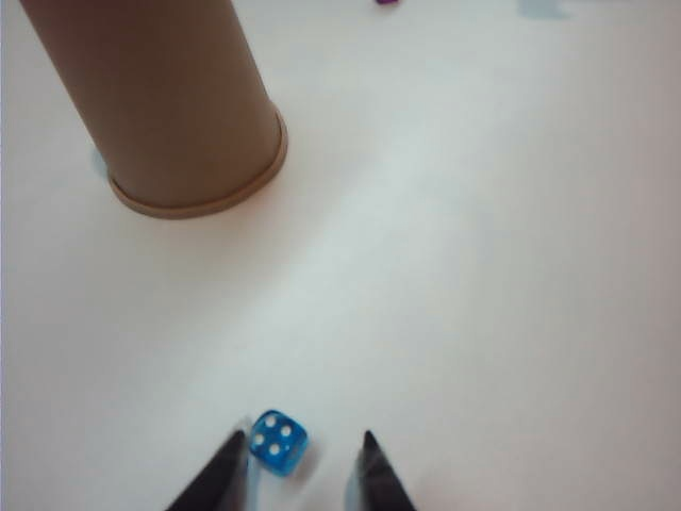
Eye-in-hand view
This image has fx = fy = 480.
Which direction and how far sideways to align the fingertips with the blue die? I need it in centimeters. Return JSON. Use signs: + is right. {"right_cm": -0.8}
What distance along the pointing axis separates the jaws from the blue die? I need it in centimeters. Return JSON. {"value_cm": 1.7}
